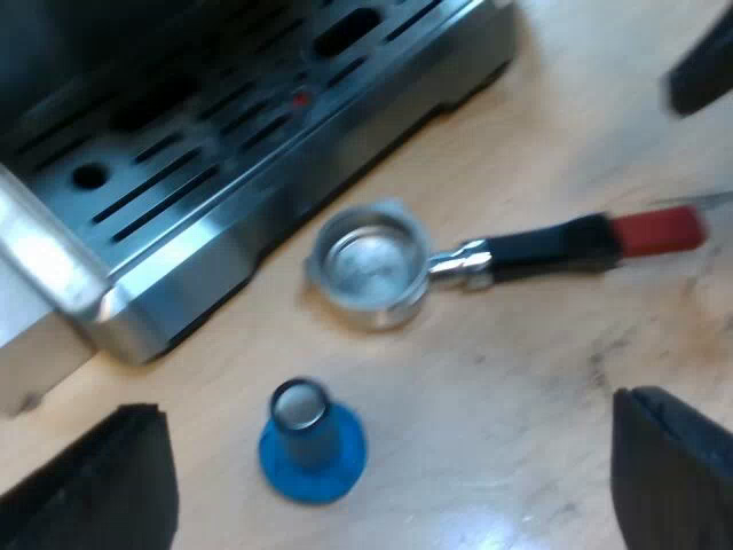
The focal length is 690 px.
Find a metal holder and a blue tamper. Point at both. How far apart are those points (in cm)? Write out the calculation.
Metal holder: at (369, 261), depth ≈ 36.4 cm
Blue tamper: at (310, 441), depth ≈ 27.6 cm
Difference across the image ≈ 7.9 cm
Depth difference = 36.4 − 27.6 = 8.8 cm
Distance = √(difference across the image² + depth difference²) = √(7.9² + 8.8²) = 11.8 cm
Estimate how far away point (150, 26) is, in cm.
39.4
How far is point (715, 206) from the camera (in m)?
0.408
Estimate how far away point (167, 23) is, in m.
0.401
